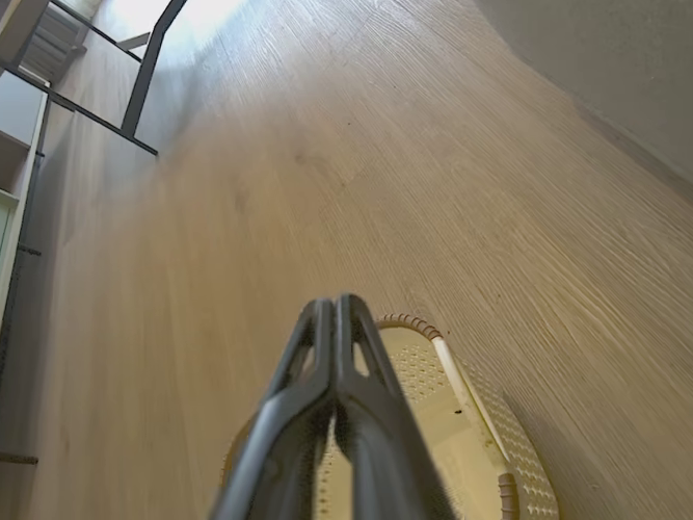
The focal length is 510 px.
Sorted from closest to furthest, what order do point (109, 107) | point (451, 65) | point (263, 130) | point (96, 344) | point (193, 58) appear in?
point (451, 65), point (263, 130), point (96, 344), point (193, 58), point (109, 107)

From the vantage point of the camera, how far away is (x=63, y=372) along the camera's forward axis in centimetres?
134.5

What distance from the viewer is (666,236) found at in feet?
1.534

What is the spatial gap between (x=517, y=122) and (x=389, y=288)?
261 millimetres

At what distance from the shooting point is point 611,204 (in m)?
0.512

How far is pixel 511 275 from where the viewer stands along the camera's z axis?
561 mm

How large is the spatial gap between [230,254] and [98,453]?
0.512m

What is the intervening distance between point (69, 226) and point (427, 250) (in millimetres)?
1553

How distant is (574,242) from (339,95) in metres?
0.537

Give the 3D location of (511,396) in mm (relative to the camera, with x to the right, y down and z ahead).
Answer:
(162, 133, 517)

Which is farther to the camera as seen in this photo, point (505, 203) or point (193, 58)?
point (193, 58)

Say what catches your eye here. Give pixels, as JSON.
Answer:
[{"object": "basket", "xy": [487, 457]}]

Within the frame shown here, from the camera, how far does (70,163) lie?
80.85 inches

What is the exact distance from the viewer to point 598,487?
1.442ft

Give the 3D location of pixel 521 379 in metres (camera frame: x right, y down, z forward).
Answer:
(0.171, 0.116, 0.515)

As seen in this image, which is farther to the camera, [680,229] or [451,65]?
[451,65]

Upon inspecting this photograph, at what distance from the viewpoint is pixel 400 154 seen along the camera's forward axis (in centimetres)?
74.7

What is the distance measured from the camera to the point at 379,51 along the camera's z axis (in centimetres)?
87.2
